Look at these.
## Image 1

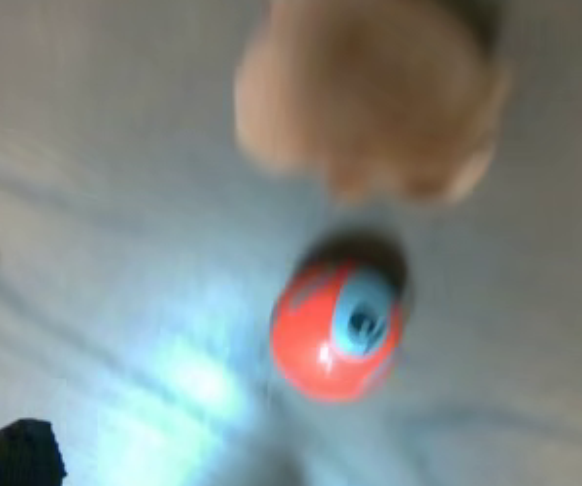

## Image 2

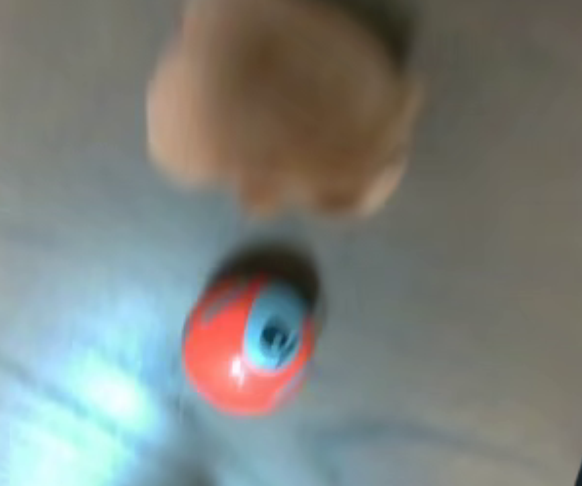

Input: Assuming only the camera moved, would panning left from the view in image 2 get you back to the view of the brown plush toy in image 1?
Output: yes
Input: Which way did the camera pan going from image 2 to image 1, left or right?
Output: left
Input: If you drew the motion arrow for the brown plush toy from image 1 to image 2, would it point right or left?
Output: left
